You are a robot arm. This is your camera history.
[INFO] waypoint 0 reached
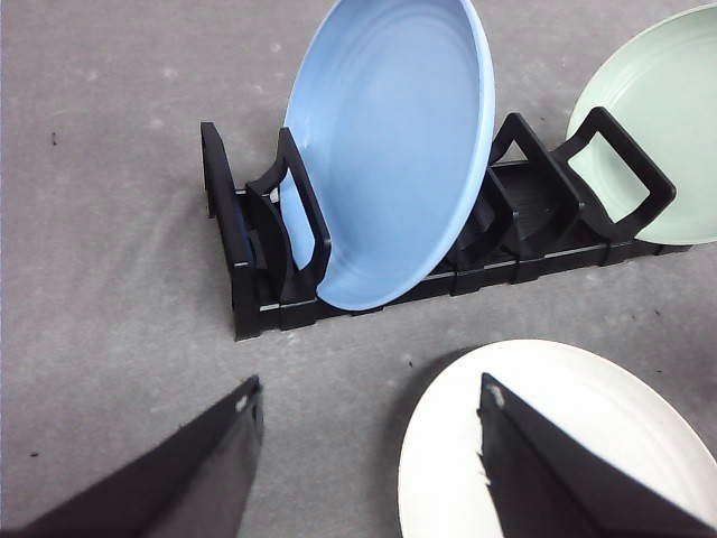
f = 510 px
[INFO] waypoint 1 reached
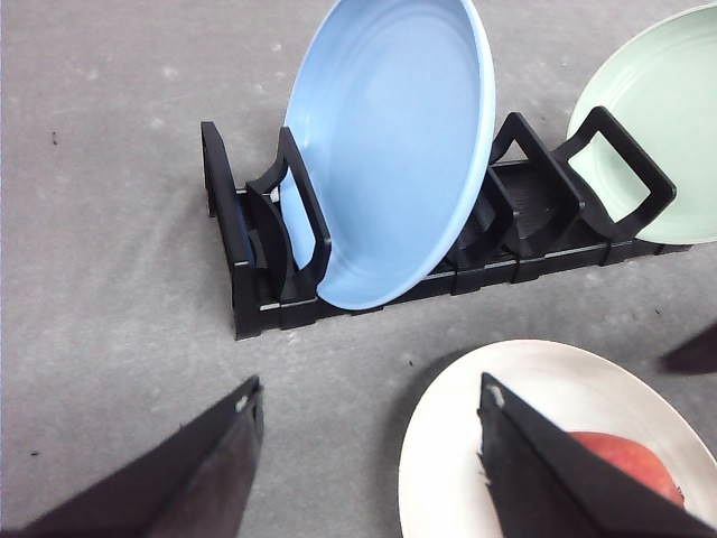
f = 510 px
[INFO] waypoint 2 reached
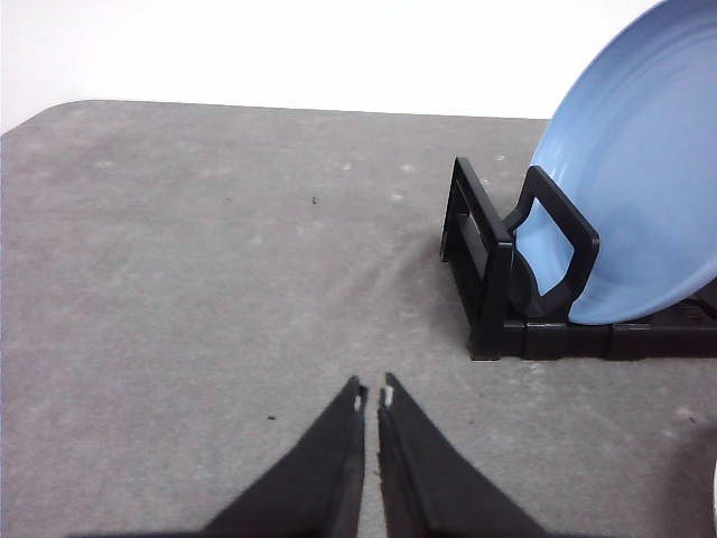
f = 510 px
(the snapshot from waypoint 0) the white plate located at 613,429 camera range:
33.9 cm
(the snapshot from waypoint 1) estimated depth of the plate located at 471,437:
31.8 cm
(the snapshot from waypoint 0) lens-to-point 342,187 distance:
36.5 cm
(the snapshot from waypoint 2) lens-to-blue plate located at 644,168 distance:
31.7 cm
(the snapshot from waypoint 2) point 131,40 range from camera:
65.1 cm
